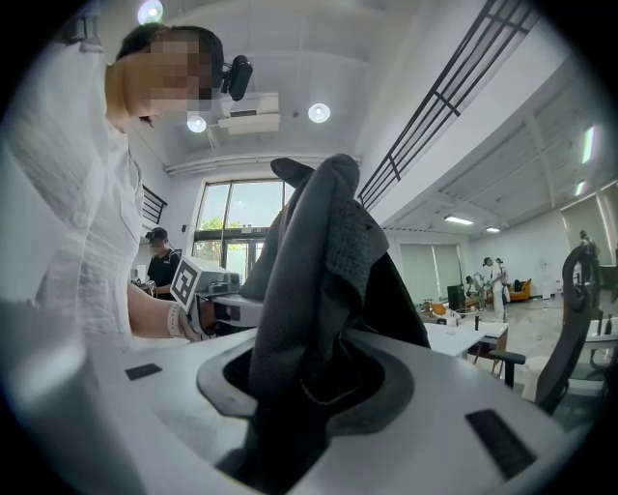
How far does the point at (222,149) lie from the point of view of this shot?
around 3735 mm
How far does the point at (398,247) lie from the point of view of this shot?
around 3896 mm
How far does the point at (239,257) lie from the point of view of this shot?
around 3632 mm
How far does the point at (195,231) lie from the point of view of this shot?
around 3574 mm
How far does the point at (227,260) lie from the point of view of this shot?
around 3583 mm
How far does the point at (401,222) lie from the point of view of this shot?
around 3433 mm
